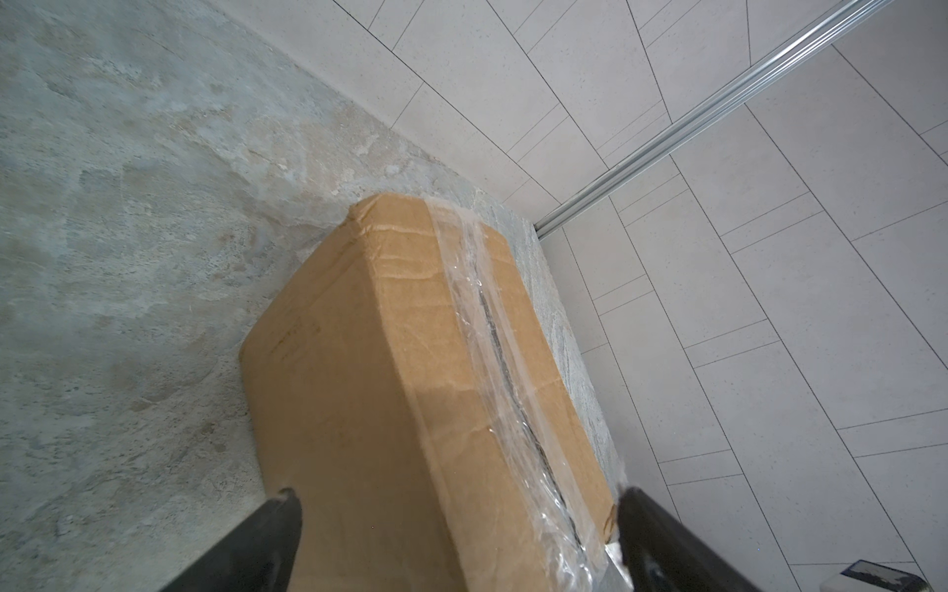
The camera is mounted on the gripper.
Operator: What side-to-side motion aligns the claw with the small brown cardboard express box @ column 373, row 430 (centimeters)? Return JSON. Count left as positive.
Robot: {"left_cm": 3.2}
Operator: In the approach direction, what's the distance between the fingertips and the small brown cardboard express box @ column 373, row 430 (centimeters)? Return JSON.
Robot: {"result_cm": 3.8}
